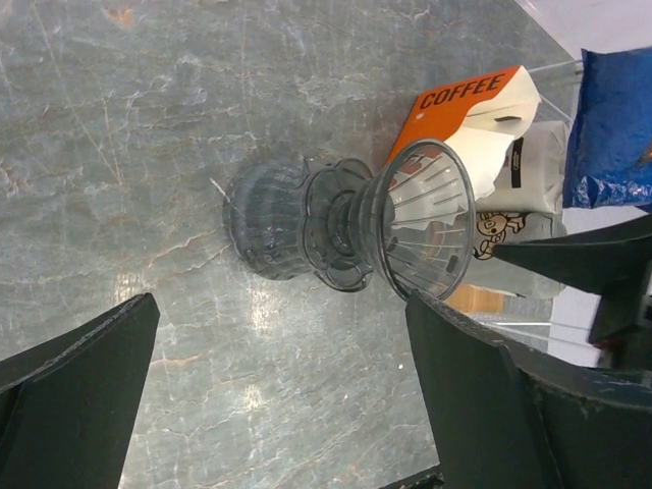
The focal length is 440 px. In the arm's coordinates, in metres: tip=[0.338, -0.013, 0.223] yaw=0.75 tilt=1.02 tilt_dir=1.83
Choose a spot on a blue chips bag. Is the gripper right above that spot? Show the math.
Blue chips bag: pixel (640, 137)
Spot straight below the gripper: (103, 263)
Gap right in the picture ≈ 0.388 m
Gap up in the picture ≈ 0.104 m
Picture right, in the arm's axes = (cos(yaw), sin(yaw)) = (cos(0.75), sin(0.75)) = (0.732, 0.682)
Picture up, in the arm's axes = (-sin(yaw), cos(yaw)) = (-0.682, 0.732)
Move = gap right * picture right + gap up * picture up = 0.388 * (0.732, 0.682) + 0.104 * (-0.682, 0.732) = (0.213, 0.341) m
Goal = tip + move = (0.338, -0.013) + (0.213, 0.341) = (0.551, 0.328) m
Length of the move = sqrt(0.213^2 + 0.341^2) = 0.402 m
Lined up (within 0.02 m)? 0.402 >= 0.02, so no
